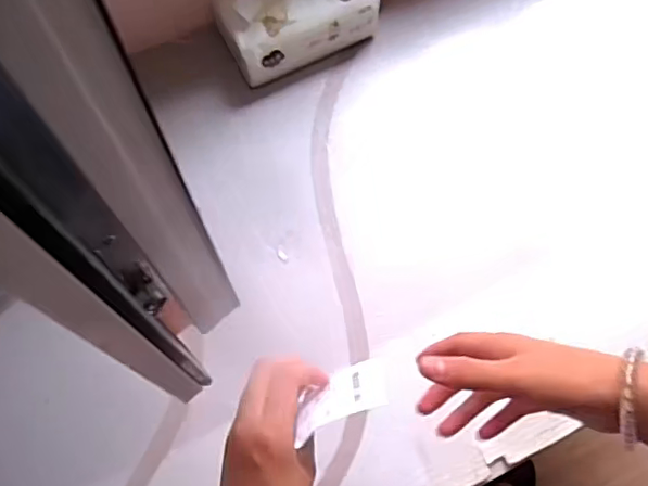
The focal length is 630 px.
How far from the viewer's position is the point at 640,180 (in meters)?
0.69

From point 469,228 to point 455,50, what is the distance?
0.22 m

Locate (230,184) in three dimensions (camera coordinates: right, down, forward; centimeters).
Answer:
(-9.4, -5.8, 64.0)

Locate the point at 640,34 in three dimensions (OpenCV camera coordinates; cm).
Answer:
(38.0, -25.0, 75.5)

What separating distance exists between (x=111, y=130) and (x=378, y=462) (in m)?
0.45

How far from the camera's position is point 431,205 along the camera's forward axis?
2.211 ft

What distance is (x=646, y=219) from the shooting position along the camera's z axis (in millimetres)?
661

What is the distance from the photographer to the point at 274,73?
674 mm

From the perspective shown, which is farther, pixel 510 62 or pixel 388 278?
pixel 510 62

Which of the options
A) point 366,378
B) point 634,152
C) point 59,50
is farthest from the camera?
point 634,152

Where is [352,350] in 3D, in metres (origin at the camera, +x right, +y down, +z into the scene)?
(0.026, 0.100, 0.580)

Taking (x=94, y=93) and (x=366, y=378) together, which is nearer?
(x=94, y=93)

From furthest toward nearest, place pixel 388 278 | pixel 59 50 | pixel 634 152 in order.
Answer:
pixel 634 152, pixel 388 278, pixel 59 50

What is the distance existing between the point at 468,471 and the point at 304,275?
235mm

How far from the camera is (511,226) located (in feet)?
2.19

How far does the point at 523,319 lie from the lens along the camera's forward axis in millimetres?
612

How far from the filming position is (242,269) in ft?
1.99

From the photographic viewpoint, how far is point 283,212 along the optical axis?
640mm

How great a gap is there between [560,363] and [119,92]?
0.28 meters

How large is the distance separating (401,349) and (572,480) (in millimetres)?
844

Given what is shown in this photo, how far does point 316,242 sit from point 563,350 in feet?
1.03

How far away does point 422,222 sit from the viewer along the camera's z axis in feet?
2.18
